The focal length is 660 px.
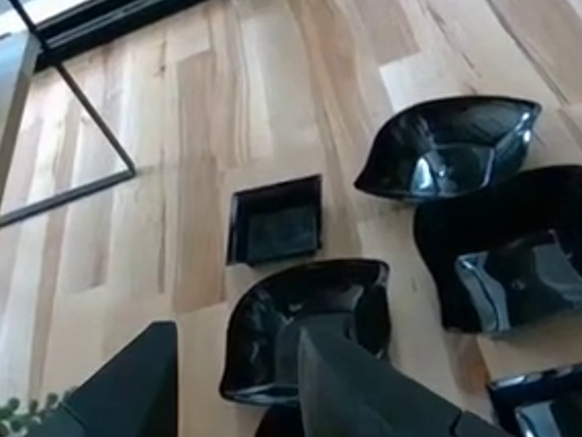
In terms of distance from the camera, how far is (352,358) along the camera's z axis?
3.72 inches

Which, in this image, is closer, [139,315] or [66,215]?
[139,315]

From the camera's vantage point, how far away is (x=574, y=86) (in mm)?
476

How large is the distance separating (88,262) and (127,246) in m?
0.035

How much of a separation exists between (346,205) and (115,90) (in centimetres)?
33.3

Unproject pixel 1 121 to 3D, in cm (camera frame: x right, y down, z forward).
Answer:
(-17.5, -5.9, 38.2)

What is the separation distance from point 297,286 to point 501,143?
5.89 inches

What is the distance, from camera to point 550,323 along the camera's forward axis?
0.355m

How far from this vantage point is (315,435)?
9.7 centimetres

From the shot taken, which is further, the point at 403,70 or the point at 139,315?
the point at 403,70

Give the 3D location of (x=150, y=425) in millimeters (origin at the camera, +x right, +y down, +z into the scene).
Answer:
(-15, 22, 69)

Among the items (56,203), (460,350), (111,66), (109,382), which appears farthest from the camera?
(111,66)

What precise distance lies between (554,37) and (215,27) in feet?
1.079

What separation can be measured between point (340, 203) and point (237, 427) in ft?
0.577

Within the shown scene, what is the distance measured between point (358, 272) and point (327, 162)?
0.136 meters

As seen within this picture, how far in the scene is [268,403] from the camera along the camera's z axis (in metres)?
0.350

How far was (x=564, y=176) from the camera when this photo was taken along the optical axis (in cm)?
37.8

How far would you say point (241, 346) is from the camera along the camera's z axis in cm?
38.3

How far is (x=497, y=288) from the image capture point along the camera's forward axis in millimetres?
377

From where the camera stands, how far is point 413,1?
60.6cm

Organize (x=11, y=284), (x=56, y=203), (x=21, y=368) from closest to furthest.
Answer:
(x=21, y=368) → (x=11, y=284) → (x=56, y=203)

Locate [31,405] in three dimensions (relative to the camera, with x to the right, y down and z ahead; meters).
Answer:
(-0.169, 0.122, 0.408)

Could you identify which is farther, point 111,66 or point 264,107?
point 111,66
